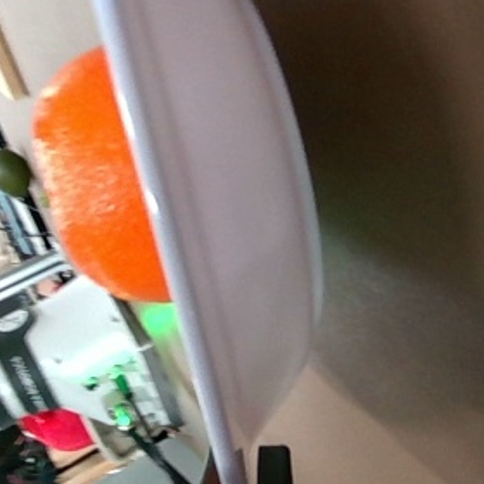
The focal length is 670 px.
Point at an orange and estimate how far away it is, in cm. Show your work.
Pixel: (80, 144)
Endpoints: (60, 73), (123, 298)
Apparent size = √((123 − 60)² + (298 − 73)²) = 234 px
Physical size ≈ 5.8 cm
Depth = focal length × physical size / apparent size = 670 × 5.8 / 234 = 16.6 cm
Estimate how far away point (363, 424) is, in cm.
27.5
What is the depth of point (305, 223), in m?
0.142
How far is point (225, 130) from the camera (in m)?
0.119
